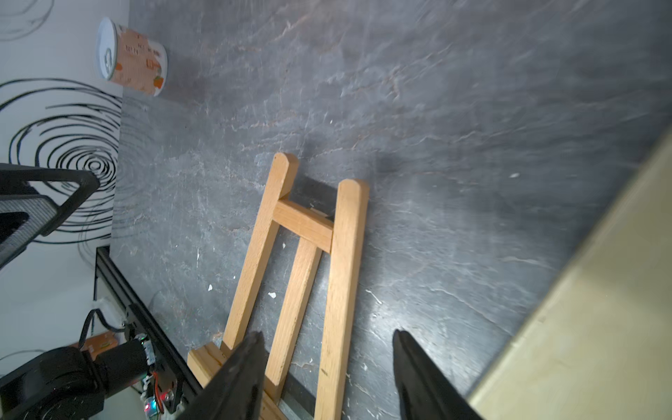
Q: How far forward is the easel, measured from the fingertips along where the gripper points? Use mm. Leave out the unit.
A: 81
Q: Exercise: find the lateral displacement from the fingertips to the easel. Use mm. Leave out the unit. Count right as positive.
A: +4
